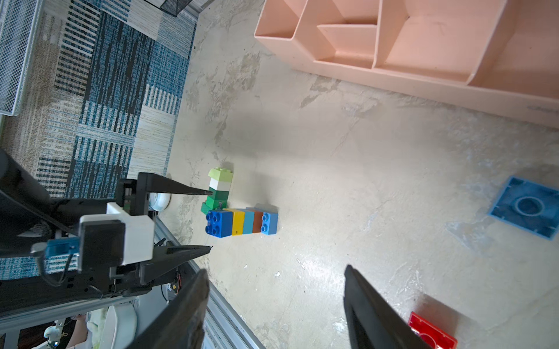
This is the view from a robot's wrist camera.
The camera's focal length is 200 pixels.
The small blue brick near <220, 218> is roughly 3.7 cm across.
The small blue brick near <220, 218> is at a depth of 27.0 cm.
